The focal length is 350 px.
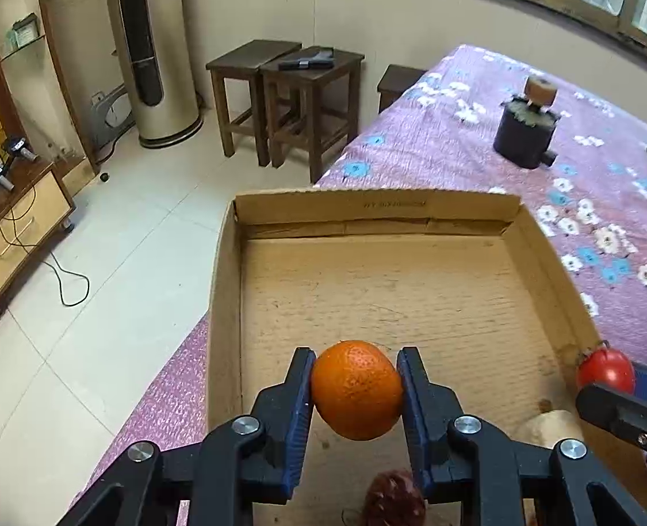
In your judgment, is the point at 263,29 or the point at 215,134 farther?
the point at 215,134

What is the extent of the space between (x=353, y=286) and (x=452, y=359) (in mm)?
72

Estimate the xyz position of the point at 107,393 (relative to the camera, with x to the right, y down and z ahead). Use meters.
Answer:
(-0.683, 0.399, 0.905)

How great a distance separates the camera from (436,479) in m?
0.064

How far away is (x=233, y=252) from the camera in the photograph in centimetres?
19.8

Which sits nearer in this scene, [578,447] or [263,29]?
[578,447]

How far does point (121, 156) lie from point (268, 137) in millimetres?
912

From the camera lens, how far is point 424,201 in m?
0.223

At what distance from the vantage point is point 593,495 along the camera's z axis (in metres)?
0.046

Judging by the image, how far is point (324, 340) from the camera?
188 millimetres

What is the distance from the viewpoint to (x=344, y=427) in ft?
0.330

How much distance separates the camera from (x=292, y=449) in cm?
7.7

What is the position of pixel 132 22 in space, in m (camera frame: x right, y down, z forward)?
(-0.881, -1.062, 1.143)

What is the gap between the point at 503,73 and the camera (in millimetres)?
495

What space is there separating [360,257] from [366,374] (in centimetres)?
13.2

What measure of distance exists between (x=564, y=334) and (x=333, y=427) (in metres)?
0.170

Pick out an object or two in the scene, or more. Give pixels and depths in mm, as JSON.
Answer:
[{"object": "box", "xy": [539, 240], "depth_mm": 213}]

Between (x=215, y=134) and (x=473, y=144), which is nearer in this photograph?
(x=473, y=144)
